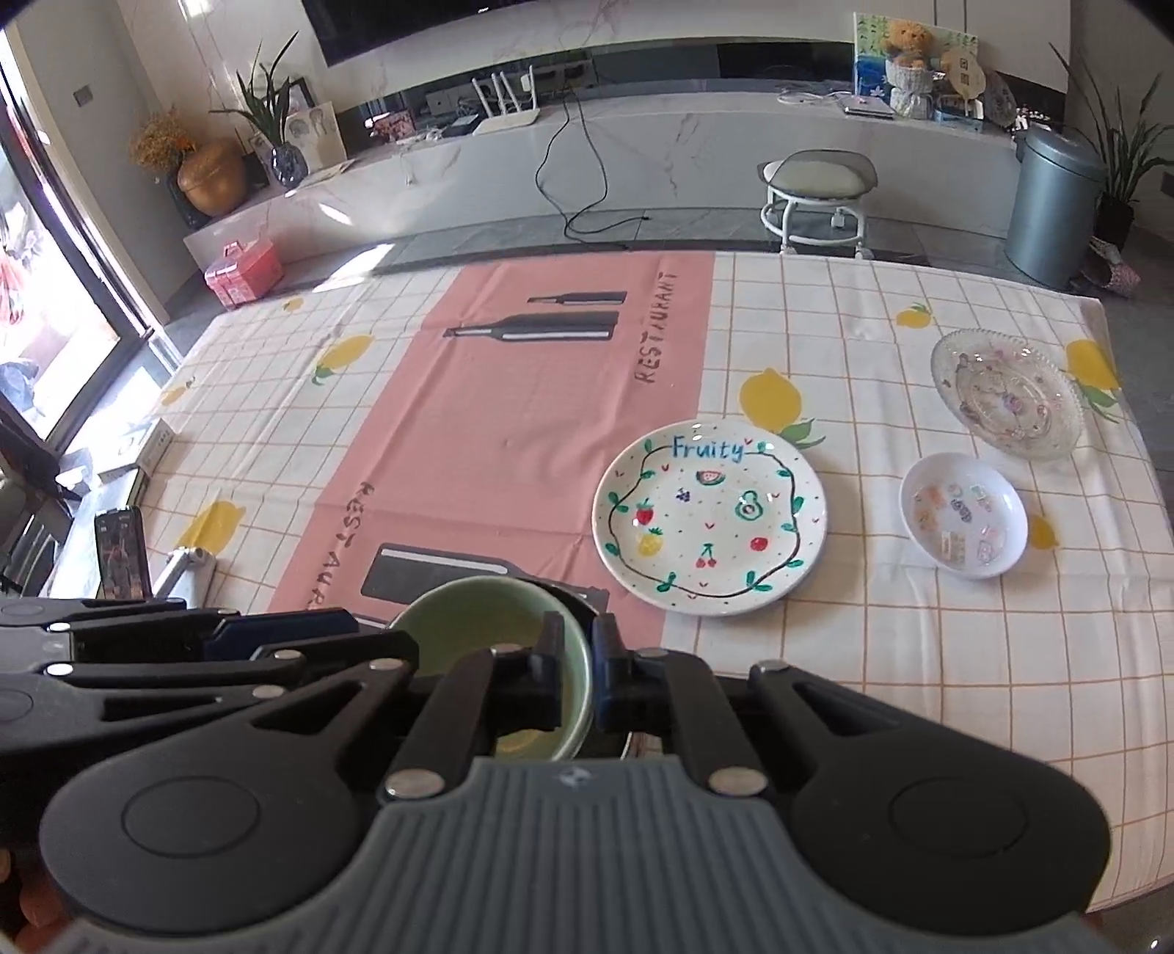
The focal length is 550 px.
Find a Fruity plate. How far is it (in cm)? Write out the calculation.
Pixel: (708, 517)
Opposite edges: (590, 524), (827, 511)
Apparent size = √((827 − 590)² + (524 − 511)²) = 237 px
Real size ≈ 14.3 cm
Distance = focal length × real size / apparent size = 550 × 14.3 / 237 = 33.2 cm
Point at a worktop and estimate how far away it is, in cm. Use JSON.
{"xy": [918, 660], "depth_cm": 25.0}
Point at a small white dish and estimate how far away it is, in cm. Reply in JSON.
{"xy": [963, 514], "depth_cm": 28.7}
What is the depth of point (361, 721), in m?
0.067
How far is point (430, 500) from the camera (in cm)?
38.8
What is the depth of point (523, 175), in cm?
138.8
